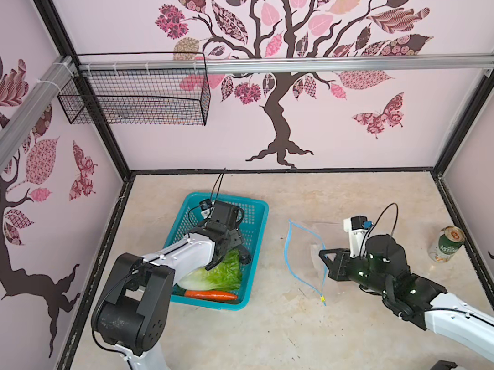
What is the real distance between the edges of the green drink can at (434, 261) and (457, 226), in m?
0.123
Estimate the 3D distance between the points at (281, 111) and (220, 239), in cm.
56.6
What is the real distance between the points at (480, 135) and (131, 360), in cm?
118.2
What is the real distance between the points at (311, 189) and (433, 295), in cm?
66.1
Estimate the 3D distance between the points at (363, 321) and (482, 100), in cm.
75.9
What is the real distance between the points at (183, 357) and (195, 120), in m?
0.620
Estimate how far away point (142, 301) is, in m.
0.489
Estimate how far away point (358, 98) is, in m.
1.067
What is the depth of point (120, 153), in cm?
119.4
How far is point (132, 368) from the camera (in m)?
0.565
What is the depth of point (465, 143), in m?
1.139
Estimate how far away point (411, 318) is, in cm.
60.6
